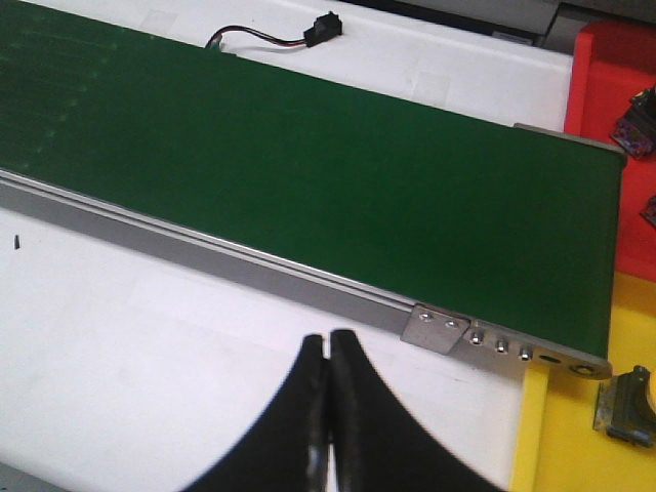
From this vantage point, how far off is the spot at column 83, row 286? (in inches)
14.8
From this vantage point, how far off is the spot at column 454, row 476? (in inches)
2.4
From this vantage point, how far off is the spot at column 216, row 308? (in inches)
14.6
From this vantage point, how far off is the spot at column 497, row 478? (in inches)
12.5
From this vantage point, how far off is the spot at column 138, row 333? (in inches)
14.1
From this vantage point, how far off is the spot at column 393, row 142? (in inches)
14.0
